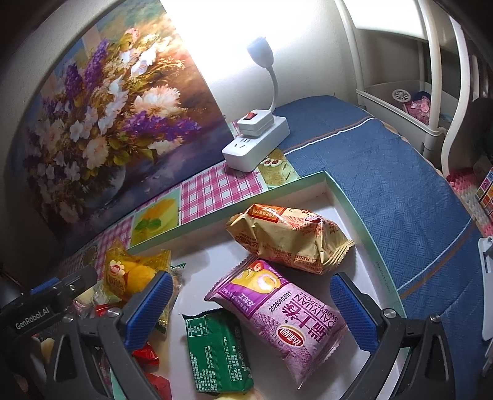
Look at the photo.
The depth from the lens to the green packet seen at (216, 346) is 0.119m.
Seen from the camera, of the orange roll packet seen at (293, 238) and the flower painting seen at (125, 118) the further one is the flower painting.
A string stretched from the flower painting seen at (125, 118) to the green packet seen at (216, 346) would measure 0.342m.
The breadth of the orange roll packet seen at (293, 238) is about 0.044m.
